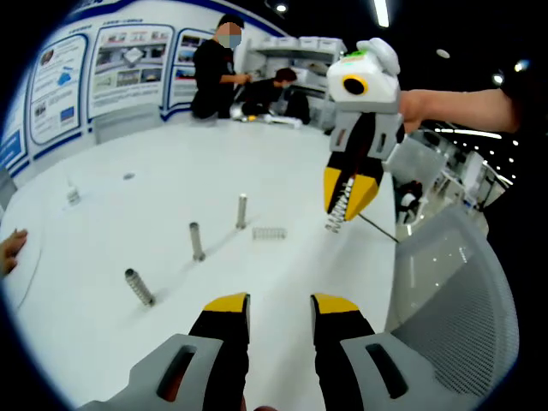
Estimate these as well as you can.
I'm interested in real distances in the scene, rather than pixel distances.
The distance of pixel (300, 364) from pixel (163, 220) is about 28.2 cm.
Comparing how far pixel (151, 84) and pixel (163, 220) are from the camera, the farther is pixel (151, 84).
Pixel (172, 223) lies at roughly 26.1 cm from the camera.
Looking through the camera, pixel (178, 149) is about 53.8 cm away.
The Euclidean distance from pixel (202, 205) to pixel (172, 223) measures 7.0 cm.
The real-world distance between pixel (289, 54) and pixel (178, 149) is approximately 270.5 cm.
